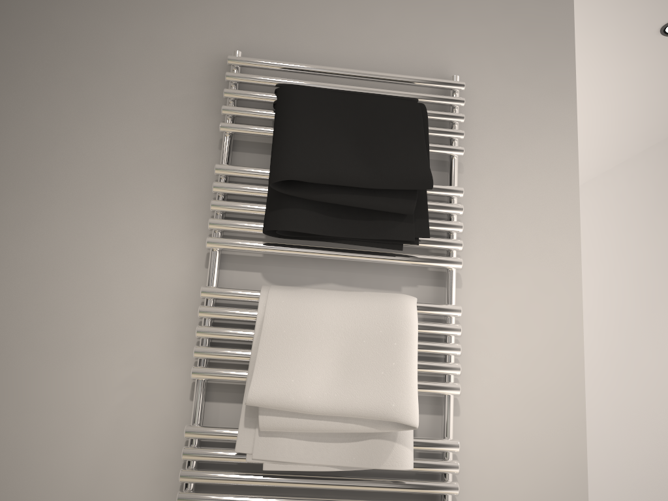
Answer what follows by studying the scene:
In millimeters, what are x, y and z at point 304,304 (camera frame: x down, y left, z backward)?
(125, 51, -995)

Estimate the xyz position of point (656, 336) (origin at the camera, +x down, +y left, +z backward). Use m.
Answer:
(0.52, -1.60, -2.88)

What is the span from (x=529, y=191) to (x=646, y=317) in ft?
7.31

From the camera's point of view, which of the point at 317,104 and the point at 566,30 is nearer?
the point at 317,104

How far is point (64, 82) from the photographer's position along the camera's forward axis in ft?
3.65

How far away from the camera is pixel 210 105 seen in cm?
113

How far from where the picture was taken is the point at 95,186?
1077 mm

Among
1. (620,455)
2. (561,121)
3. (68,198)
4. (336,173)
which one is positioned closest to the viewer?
(336,173)

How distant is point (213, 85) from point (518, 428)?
87 cm

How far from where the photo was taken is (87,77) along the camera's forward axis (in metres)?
1.12

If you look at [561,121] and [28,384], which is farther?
[561,121]

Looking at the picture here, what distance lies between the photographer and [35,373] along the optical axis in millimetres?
998

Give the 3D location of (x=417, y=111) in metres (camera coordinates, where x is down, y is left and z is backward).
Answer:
(-0.22, -0.15, -1.07)

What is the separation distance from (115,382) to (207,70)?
61 cm

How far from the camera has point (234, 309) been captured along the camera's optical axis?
1014 mm

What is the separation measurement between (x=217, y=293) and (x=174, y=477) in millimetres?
320

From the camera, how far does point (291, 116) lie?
1.01 meters

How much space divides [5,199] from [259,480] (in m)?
0.68

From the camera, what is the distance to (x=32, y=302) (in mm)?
1022

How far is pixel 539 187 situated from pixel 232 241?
0.62m

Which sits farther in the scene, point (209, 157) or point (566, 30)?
point (566, 30)

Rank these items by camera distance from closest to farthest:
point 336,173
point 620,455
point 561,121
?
point 336,173 → point 561,121 → point 620,455

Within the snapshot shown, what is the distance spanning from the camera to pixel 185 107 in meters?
1.13
